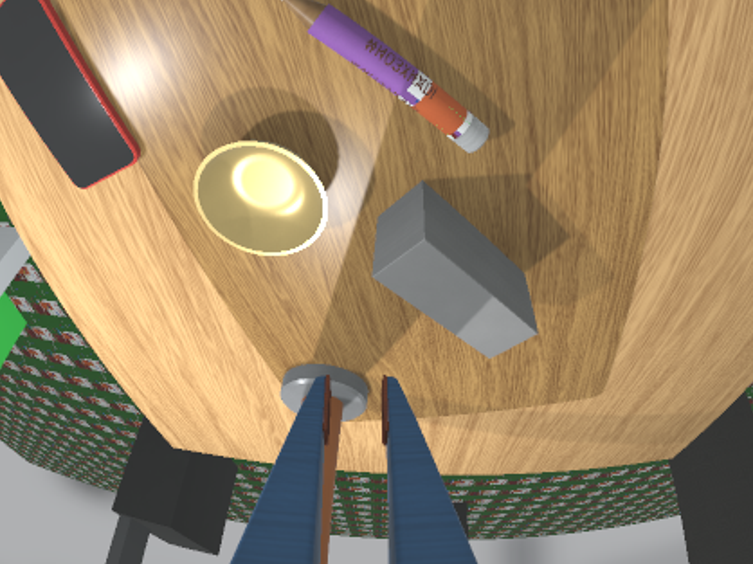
how far sideways is the phone from the tool tip
(1) right: 19.9 centimetres
(2) left: 19.9 centimetres
(2) left: 19.9 centimetres
Find the left/right offset of the marker relative to the tips of the gripper. I need it in cm.
Right: 1.5 centimetres.
Relative to where the hand is now, is the block left or right?
(1) left
(2) right
(2) right
What is the remaining forward travel for the fingers to reach the marker?
(1) 15.4 centimetres
(2) 3.3 centimetres
(3) 1.5 centimetres
(4) 7.1 centimetres
(1) 15.4 centimetres
Is the gripper currently to the right of the bowl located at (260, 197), so that it must move left?
(1) No
(2) Yes
(2) Yes
By how much should the gripper move forward to bring its tips level with the bowl?
(1) 45.0 centimetres
(2) 28.3 centimetres
(3) 17.8 centimetres
(4) 11.2 centimetres
(3) 17.8 centimetres
